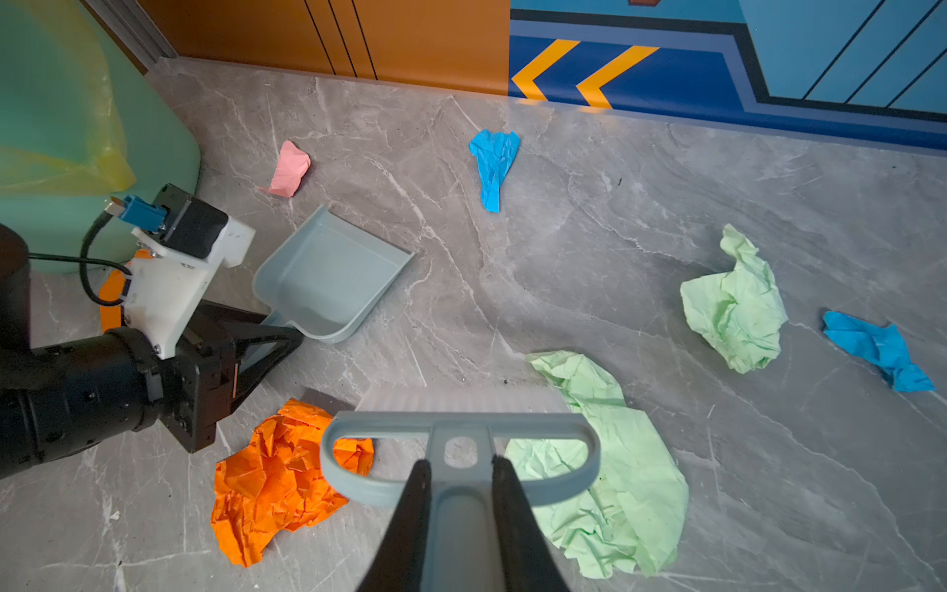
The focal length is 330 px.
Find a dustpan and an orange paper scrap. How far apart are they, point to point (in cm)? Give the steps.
Dustpan: pixel (323, 278), depth ≈ 33.9 cm
Orange paper scrap: pixel (274, 492), depth ≈ 24.4 cm
Difference across the image ≈ 14.8 cm
Depth difference = 33.9 − 24.4 = 9.5 cm
Straight-line distance = √(difference across the image² + depth difference²) = √(14.8² + 9.5²) = 17.6 cm
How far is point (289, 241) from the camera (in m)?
0.349
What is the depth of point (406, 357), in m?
0.295
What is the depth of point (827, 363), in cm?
25.8
